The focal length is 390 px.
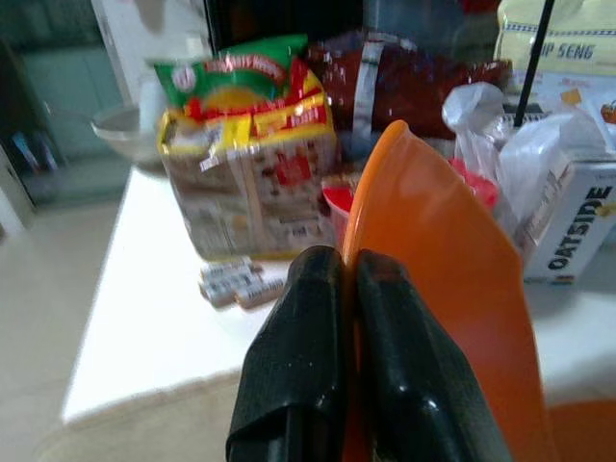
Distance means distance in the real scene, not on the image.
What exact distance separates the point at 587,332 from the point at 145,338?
332mm

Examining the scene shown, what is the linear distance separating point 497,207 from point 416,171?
18.1cm

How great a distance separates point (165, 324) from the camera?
314mm

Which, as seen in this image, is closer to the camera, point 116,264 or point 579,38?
point 579,38

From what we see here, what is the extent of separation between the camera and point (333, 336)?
64 millimetres

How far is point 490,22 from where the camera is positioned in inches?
14.43

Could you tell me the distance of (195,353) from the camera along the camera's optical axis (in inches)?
11.35

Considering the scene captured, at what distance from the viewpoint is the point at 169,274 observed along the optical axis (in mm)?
365

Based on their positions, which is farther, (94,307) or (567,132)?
(94,307)

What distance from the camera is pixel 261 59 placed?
0.379m

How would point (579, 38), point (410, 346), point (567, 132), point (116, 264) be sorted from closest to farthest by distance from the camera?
point (410, 346) < point (567, 132) < point (579, 38) < point (116, 264)

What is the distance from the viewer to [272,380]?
5.9 centimetres

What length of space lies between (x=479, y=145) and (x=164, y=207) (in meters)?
0.354

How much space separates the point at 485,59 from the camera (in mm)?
380

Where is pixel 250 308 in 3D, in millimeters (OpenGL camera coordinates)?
(-51, -65, -325)

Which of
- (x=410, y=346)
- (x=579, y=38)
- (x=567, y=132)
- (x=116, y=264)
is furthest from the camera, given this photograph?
(x=116, y=264)

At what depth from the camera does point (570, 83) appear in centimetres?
31.3

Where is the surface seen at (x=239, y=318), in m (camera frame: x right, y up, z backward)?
(-0.059, -0.071, -0.317)

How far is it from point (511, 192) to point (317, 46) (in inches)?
9.83

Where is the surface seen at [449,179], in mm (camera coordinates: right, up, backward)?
(57, 21, -161)

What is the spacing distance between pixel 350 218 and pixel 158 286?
30.0 cm

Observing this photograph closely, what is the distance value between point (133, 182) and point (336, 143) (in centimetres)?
33.4

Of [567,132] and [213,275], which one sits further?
[213,275]
